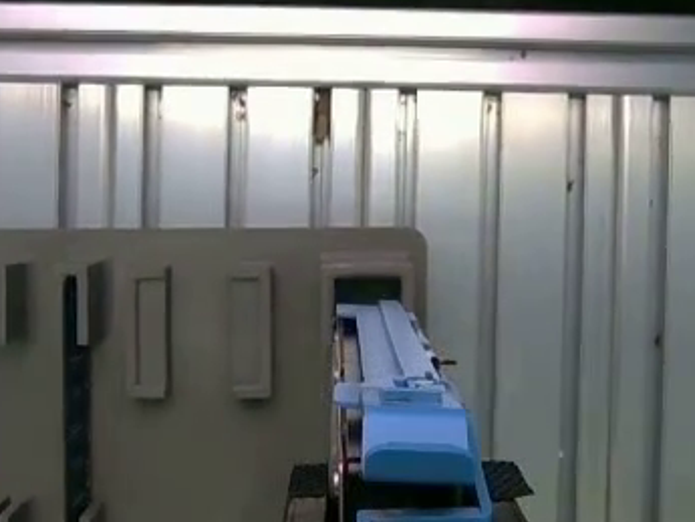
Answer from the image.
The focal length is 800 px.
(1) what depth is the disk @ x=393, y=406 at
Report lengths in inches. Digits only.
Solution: 5.5
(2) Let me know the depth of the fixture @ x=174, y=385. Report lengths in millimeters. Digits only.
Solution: 371
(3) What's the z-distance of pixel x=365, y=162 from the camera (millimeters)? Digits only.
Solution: 375
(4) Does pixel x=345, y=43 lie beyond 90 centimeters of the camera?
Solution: no
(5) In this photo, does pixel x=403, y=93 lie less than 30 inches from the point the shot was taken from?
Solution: yes
